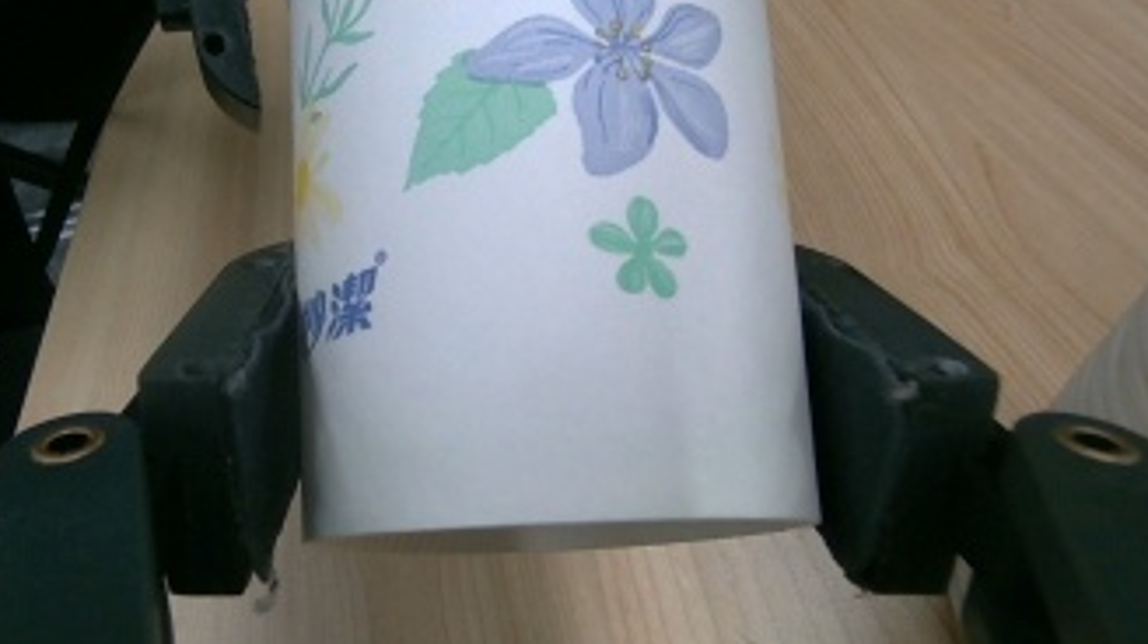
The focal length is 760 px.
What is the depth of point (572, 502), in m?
0.06
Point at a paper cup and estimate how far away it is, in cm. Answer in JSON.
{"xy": [558, 397], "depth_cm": 6.6}
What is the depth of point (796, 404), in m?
0.07
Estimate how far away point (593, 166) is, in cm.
6.9
